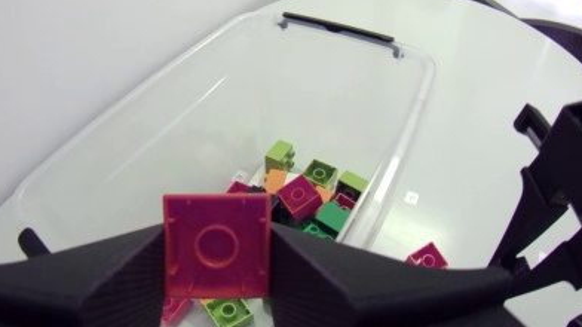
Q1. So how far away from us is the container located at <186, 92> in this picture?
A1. 26.2 centimetres.

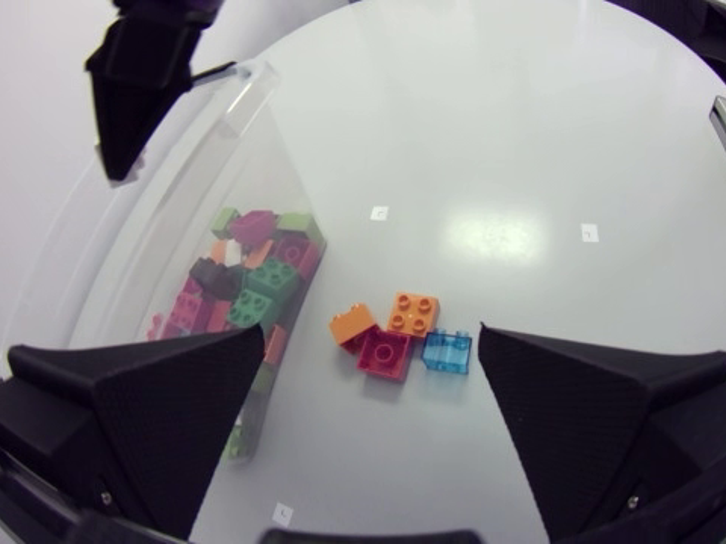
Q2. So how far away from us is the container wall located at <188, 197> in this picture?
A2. 14.4 centimetres.

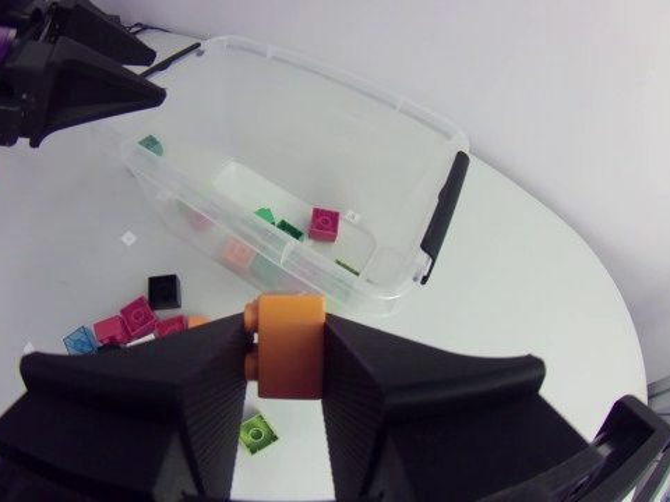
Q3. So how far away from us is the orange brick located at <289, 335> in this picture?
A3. 8.4 centimetres.

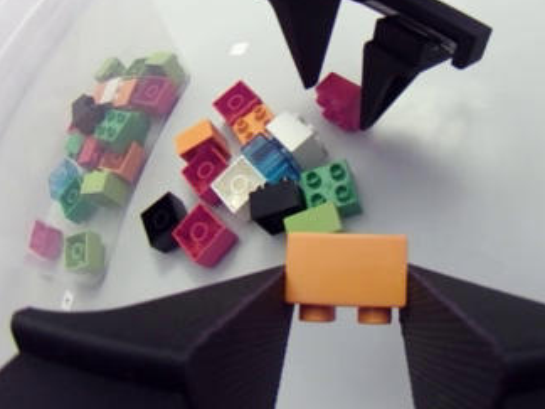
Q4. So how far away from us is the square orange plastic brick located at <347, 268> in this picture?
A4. 10.0 centimetres.

